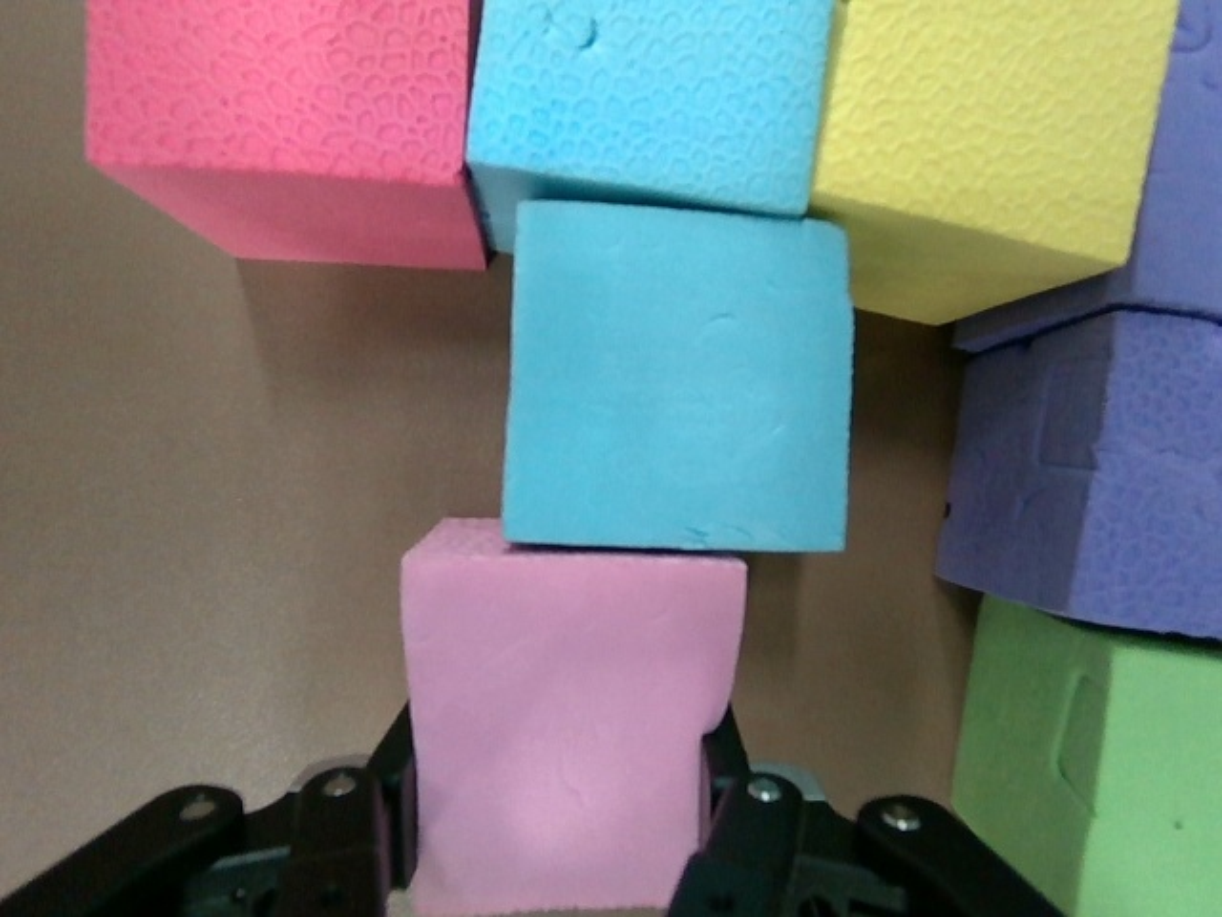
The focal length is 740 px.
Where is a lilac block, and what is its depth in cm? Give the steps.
Location: (1083, 511)
Edge pixels: (1077, 617), (1107, 315)
Size in the image = √((1107 − 1077)² + (617 − 315)²) = 303 px
Physical size ≈ 5.7 cm
Depth = focal length × physical size ÷ size in the image = 740 × 5.7 ÷ 303 = 13.9 cm
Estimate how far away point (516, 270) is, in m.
0.124
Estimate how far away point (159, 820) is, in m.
0.104
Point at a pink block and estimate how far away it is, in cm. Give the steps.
Location: (569, 673)
Edge pixels: (415, 718), (718, 718)
Size in the image = 718 − 415 = 303 px
Physical size ≈ 5.3 cm
Depth = focal length × physical size ÷ size in the image = 740 × 5.3 ÷ 303 = 12.9 cm
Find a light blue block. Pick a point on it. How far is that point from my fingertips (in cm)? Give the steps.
Where the fingertips would meet: pixel (570, 746), depth ≈ 16.4 cm
Light blue block: pixel (680, 386), depth ≈ 12.6 cm
Forward = object depth − fingertip depth = 12.6 − 16.4 = -3.8 cm
Right of the fingertips ≈ 2.1 cm
Down from the fingertips ≈ -7.6 cm
Total distance = √(forward² + right² + down²) = √((-3.8)² + 2.1² + (-7.6)²) = 8.8 cm
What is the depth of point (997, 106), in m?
0.126
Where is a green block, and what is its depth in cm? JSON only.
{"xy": [1089, 768], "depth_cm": 14.1}
